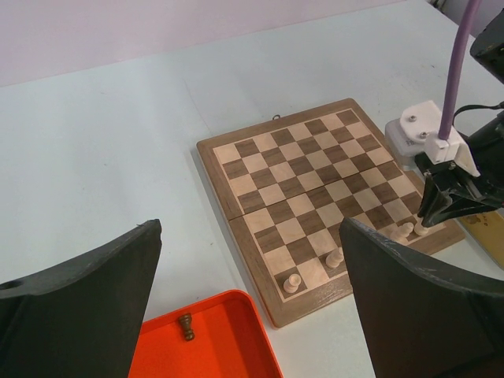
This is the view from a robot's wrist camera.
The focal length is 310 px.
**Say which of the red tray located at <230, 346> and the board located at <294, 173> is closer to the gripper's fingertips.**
the red tray

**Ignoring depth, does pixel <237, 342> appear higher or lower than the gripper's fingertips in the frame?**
lower

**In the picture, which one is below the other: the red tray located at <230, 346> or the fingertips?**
the red tray located at <230, 346>

